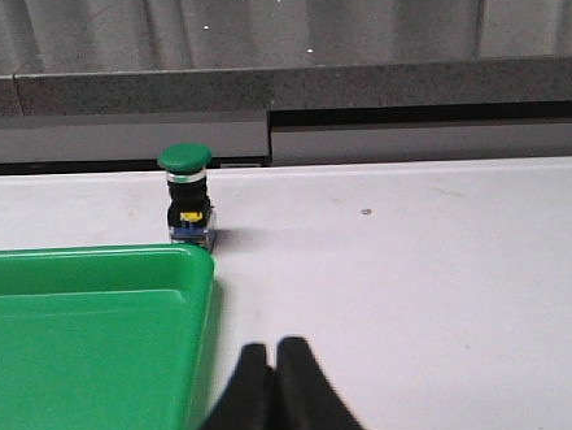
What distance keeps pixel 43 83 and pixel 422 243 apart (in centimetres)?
35.9

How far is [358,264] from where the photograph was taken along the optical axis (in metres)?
0.459

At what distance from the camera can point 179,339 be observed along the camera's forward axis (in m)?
0.395

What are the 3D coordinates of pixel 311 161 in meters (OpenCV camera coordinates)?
(0.025, -0.052, 0.618)

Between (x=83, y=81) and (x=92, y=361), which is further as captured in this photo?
(x=83, y=81)

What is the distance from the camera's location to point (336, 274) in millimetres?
449

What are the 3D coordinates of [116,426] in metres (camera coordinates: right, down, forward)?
(-0.089, 0.111, 0.334)

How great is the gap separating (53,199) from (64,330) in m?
0.202

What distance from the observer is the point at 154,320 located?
16.23 inches

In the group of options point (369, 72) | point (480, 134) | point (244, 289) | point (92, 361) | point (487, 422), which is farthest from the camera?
point (480, 134)

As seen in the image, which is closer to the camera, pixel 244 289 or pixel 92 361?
pixel 92 361

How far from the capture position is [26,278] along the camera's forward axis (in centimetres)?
43.7

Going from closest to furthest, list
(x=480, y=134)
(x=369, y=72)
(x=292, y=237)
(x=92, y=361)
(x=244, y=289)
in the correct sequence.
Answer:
1. (x=92, y=361)
2. (x=244, y=289)
3. (x=292, y=237)
4. (x=369, y=72)
5. (x=480, y=134)

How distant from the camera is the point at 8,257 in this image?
1.428 feet

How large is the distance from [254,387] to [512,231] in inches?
17.03

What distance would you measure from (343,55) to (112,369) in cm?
35.2

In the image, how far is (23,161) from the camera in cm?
62.3

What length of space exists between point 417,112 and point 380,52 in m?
0.064

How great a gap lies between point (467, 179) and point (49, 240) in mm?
357

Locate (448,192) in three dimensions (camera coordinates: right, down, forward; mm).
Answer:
(137, -19, 547)

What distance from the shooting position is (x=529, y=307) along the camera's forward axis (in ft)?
1.345

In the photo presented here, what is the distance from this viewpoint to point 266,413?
0.087 m

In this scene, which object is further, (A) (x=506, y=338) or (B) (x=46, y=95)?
(B) (x=46, y=95)
